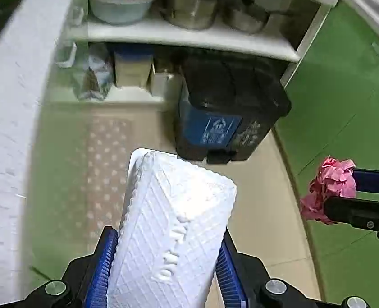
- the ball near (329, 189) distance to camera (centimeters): 17
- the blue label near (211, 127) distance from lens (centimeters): 101
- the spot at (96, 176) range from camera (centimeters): 106
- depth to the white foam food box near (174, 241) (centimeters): 10
